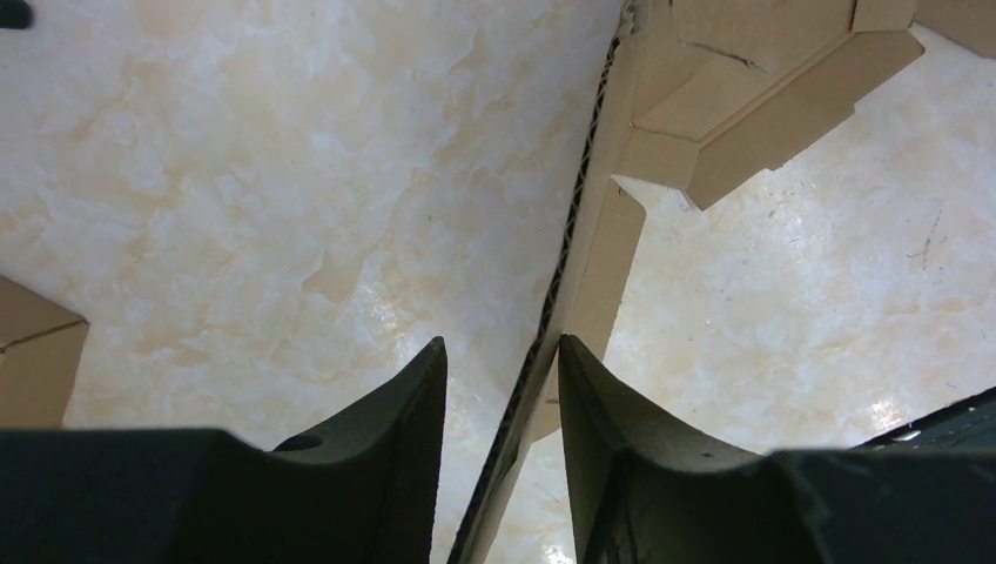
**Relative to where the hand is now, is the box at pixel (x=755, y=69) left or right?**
right

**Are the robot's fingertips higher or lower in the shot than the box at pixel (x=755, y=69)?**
lower

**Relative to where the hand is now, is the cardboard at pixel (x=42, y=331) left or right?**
left

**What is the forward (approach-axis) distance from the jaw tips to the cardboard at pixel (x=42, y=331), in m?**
approximately 0.085 m

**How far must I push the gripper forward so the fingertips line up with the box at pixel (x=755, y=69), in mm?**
approximately 168 mm

